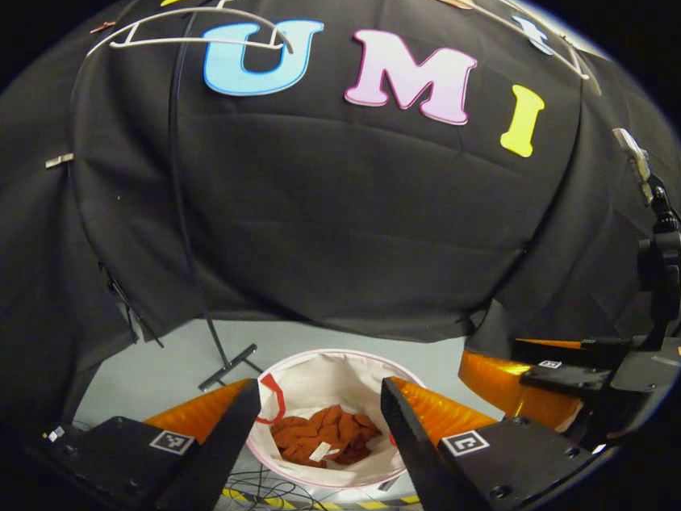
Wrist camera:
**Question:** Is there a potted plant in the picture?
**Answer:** No, there isn't one.

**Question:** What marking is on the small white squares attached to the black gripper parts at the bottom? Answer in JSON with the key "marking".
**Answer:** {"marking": "black and white square marker patterns"}

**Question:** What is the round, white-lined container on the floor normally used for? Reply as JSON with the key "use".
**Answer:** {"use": "holding laundry or other items"}

**Question:** Compute the norm of the vector from the thin black stand pole at [181, 211] to the grey floor at [169, 370]. Roughly is fine. Answer in a sentence.
**Answer:** Taking depth into account, the thin black stand pole at [181, 211] and the grey floor at [169, 370] are 35 in apart.

